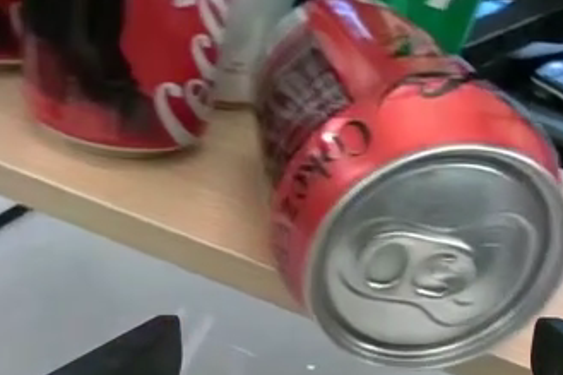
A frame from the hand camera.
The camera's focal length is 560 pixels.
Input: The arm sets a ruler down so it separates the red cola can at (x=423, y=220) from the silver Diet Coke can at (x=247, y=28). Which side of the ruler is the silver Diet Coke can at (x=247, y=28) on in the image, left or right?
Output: left
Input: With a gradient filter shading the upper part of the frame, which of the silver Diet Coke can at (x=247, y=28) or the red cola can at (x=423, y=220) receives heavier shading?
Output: the silver Diet Coke can
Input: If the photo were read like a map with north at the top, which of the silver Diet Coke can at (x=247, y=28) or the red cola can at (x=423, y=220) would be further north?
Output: the silver Diet Coke can
